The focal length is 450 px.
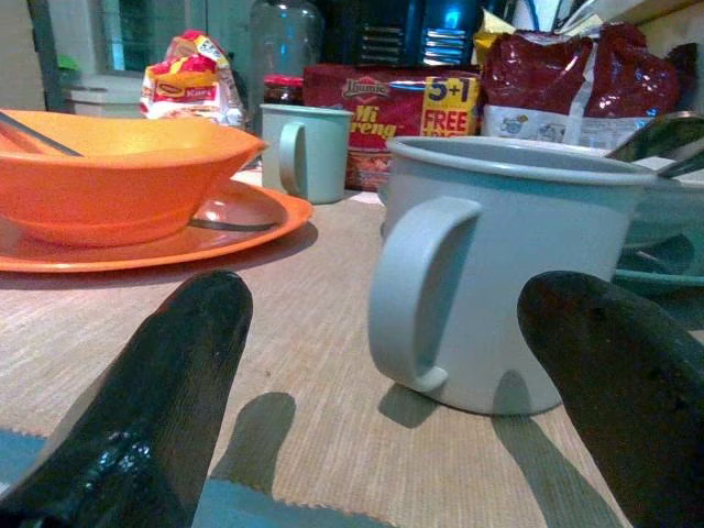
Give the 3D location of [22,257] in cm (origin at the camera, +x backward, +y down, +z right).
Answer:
(-21.2, 0.0, -15.6)

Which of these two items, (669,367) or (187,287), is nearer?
(669,367)

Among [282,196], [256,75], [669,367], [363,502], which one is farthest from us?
[256,75]

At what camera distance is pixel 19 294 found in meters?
0.188

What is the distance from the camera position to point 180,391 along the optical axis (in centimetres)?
6.4

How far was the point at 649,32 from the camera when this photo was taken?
1.561 feet

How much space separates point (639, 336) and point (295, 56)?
566 millimetres

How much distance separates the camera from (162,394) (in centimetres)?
6.0

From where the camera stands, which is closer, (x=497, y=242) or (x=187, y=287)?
(x=187, y=287)

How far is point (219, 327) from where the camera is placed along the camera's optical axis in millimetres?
82

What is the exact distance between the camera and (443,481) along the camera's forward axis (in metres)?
0.117

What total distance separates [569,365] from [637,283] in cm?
14.2

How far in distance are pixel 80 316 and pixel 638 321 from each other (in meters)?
0.187

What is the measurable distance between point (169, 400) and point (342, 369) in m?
0.104

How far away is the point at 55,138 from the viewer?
298 mm

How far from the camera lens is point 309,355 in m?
0.166

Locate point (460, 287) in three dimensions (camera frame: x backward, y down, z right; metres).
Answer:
(-0.126, 0.008, 0.031)

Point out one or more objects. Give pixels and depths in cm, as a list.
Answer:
- red packet (395, 106): 43.7 cm
